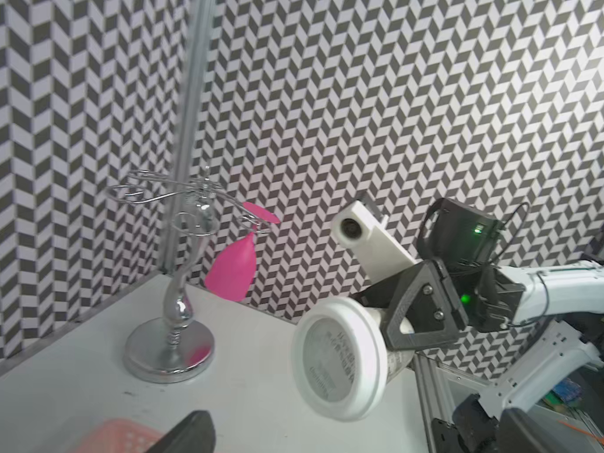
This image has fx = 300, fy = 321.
Which way is the salmon-pink basket at (119, 441), left or right of the gripper jaws?
The salmon-pink basket at (119, 441)? left.
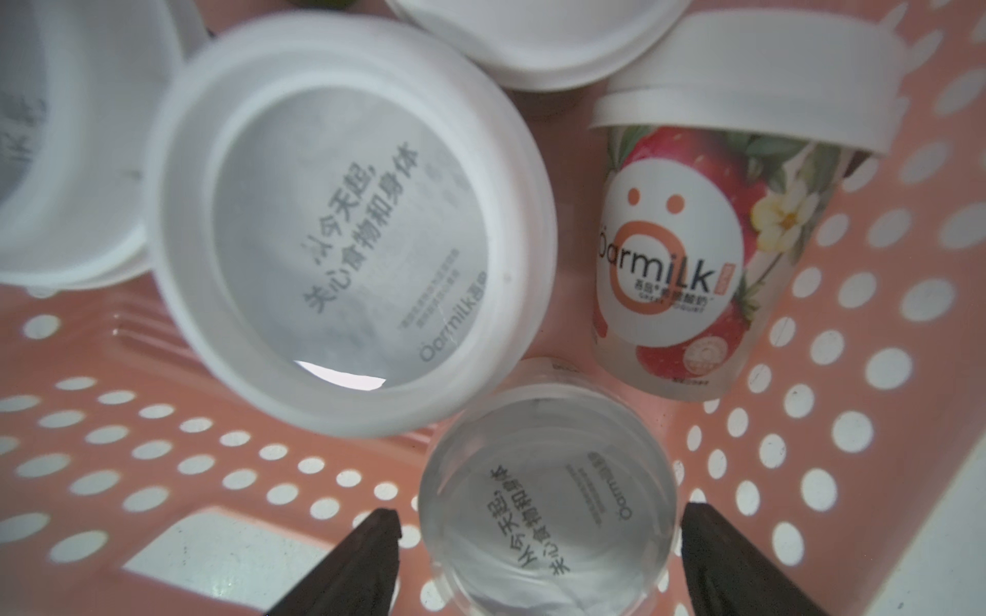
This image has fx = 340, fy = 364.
Which way is the strawberry-labelled yogurt cup at (737, 139), left or right of the gripper jaws?
The strawberry-labelled yogurt cup at (737, 139)? right.
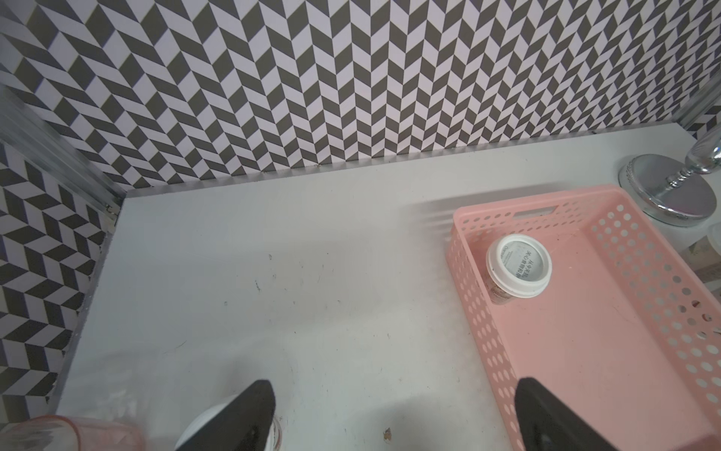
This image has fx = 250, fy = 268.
Which way is the lid at (516, 257), left or right of the gripper jaws?
The lid at (516, 257)? right.
